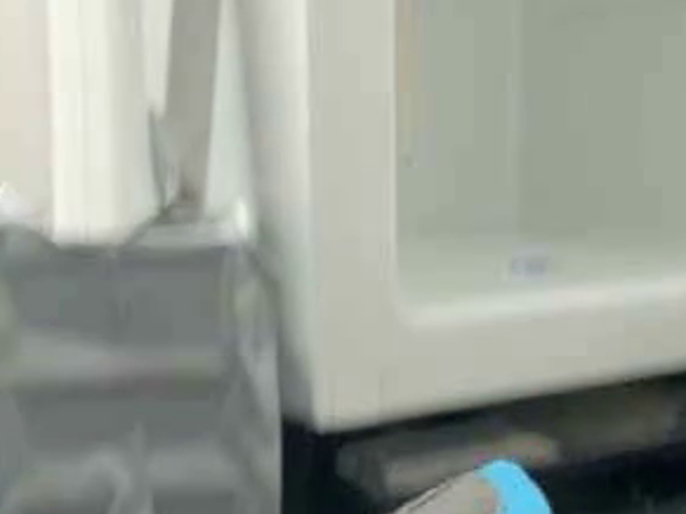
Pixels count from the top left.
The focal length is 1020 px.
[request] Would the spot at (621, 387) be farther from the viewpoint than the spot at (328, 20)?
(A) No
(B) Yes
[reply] B
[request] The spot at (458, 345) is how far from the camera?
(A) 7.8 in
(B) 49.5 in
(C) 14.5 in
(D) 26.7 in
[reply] C
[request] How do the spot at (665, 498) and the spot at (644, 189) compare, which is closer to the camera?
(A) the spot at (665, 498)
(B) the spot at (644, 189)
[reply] A
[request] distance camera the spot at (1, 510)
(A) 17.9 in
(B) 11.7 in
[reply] B
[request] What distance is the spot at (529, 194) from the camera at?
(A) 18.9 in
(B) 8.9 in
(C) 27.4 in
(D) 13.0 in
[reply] C
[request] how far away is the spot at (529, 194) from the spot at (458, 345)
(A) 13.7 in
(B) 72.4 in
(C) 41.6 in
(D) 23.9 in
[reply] A
